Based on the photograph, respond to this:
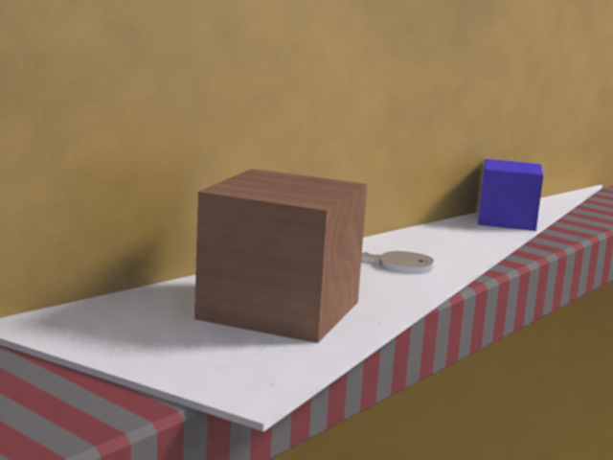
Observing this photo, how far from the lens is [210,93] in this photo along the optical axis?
32.7 centimetres

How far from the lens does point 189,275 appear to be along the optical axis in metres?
0.340

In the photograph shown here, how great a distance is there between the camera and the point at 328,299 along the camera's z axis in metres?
0.289

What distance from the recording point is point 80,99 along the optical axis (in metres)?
0.292

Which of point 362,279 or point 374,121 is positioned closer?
point 362,279

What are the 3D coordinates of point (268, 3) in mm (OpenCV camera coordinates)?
(-13, -80, 336)

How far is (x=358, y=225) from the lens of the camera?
0.310 metres

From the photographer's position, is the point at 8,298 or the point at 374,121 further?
the point at 374,121

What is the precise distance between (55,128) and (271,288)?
0.082 m

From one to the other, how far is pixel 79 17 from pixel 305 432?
0.142 meters

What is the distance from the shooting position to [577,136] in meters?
0.509

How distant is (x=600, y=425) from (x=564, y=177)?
77.13 inches

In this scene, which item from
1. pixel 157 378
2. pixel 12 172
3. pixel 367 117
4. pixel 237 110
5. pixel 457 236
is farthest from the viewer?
pixel 457 236

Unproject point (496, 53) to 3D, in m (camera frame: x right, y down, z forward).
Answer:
(0.088, -0.082, 0.440)

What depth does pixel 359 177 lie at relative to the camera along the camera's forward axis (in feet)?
1.288

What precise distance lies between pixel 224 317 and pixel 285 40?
111 mm

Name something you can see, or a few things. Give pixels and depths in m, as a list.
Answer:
- key (401, 262): 0.362 m

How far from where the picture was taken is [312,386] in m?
0.256
